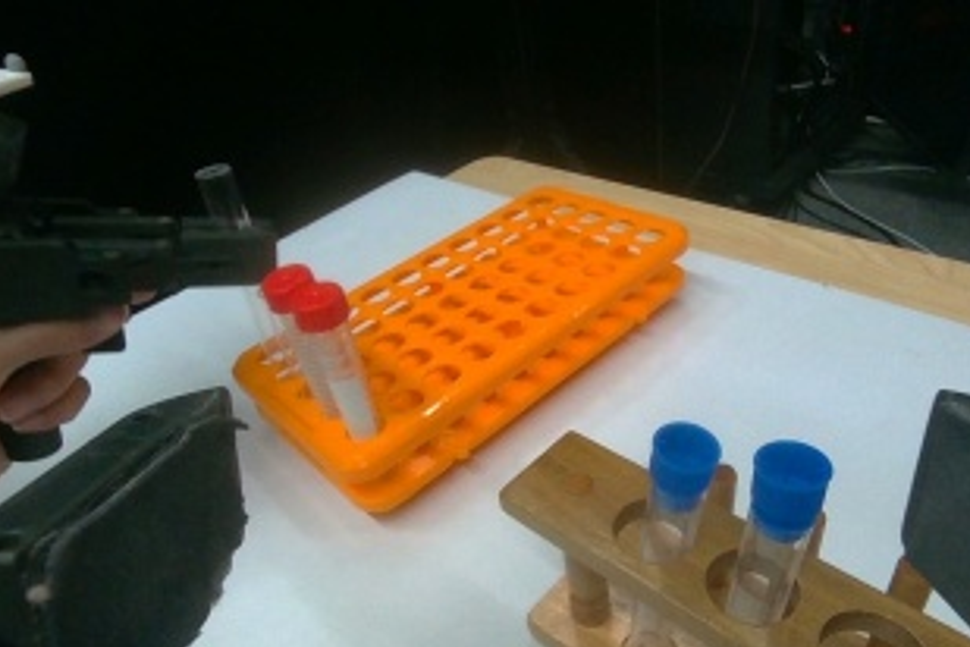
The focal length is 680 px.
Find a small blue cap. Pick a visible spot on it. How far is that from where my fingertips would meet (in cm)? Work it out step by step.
Where the fingertips would meet: pixel (554, 415), depth: about 11.2 cm
Small blue cap: pixel (792, 466), depth: about 15.0 cm
Ahead = object depth - fingertip depth = 15.0 - 11.2 = 3.8 cm
Right of the fingertips: about 5.5 cm
Down from the fingertips: about 1.3 cm
Distance = sqrt(ahead^2 + right^2 + down^2) = sqrt(3.8^2 + 5.5^2 + 1.3^2) = 6.8 cm
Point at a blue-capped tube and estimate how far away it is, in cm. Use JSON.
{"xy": [685, 447], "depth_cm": 16.5}
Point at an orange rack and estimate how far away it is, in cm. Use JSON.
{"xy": [500, 309], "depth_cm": 35.7}
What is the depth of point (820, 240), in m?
0.485
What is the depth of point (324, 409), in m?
0.305
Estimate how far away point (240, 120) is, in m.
1.122
